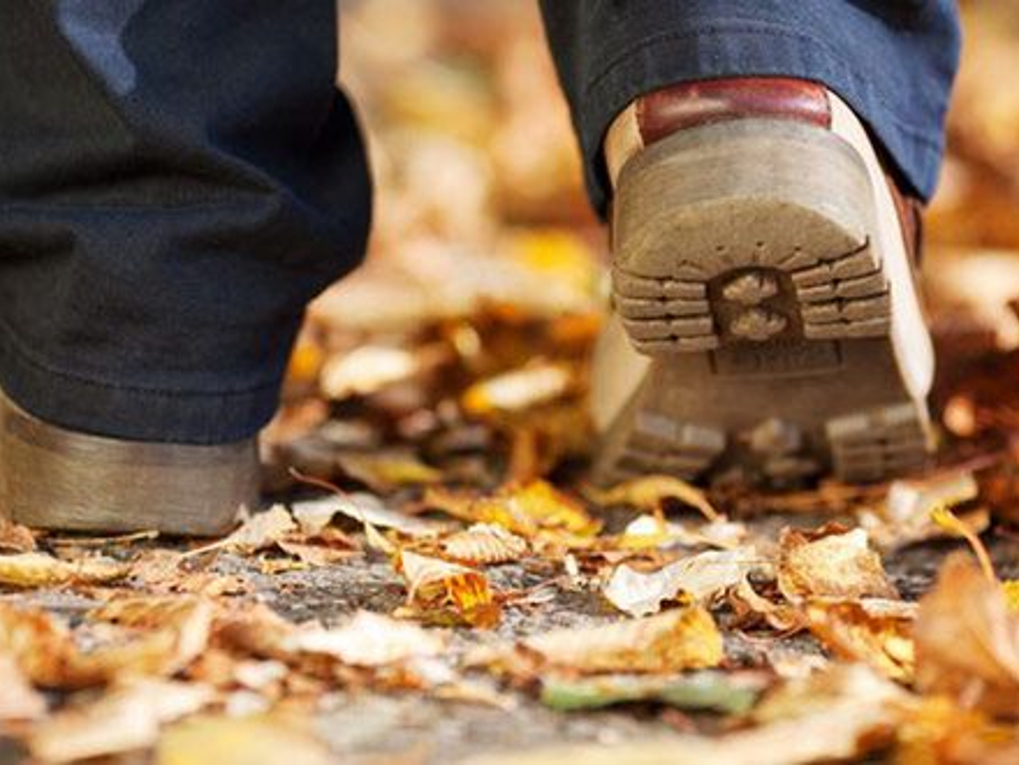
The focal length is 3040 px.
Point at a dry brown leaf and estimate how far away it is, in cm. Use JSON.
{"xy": [635, 645], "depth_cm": 84.5}
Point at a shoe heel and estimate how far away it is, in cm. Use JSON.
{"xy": [746, 239], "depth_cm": 89.1}
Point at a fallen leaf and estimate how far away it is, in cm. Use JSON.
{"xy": [651, 691], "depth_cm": 81.8}
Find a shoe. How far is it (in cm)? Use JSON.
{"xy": [758, 293], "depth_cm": 91.1}
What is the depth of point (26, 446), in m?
0.975
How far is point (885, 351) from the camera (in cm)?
97.7
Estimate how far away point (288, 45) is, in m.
0.973
